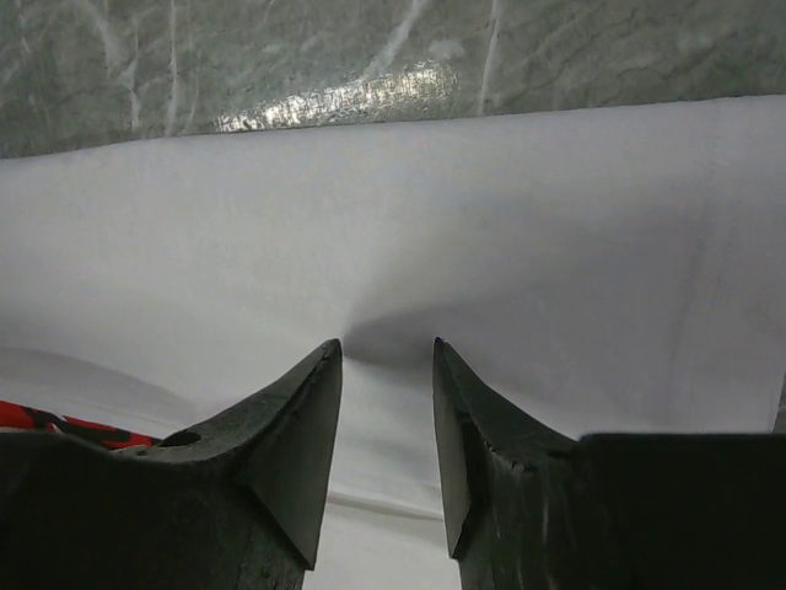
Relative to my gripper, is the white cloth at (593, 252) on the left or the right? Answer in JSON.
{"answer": "right"}
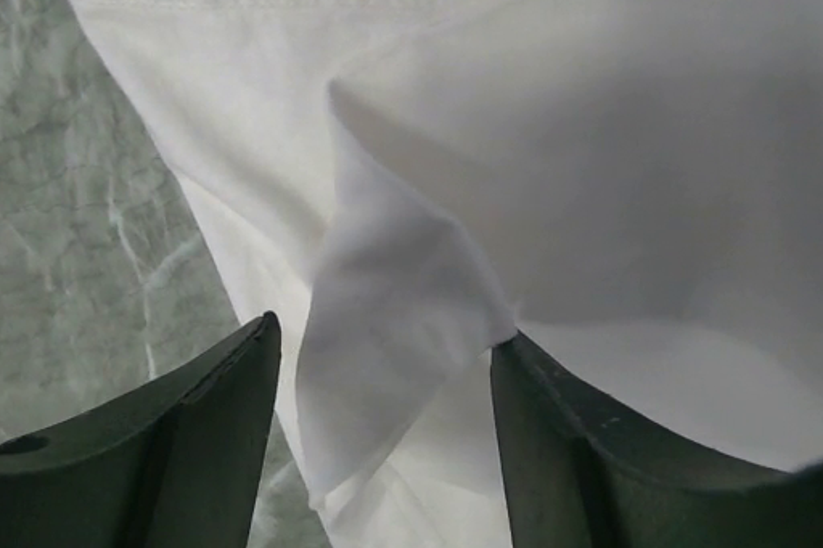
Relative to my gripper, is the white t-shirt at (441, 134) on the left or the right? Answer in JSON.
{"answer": "right"}
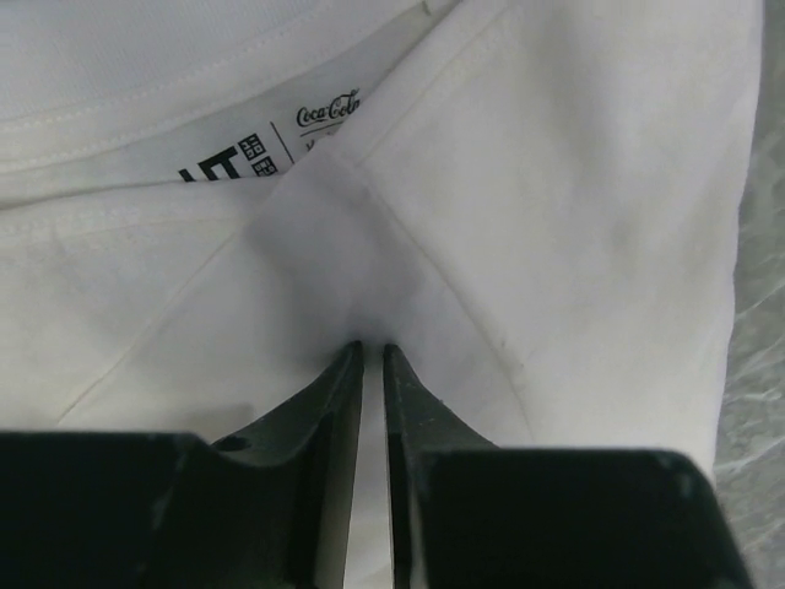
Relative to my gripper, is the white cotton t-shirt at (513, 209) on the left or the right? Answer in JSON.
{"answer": "right"}
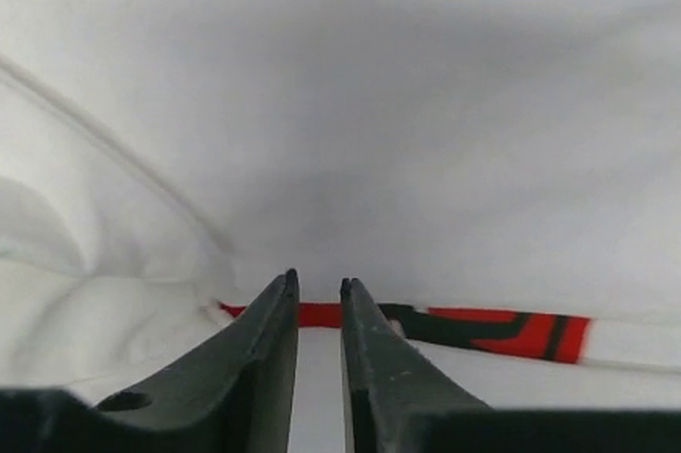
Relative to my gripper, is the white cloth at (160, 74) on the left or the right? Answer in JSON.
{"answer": "left"}
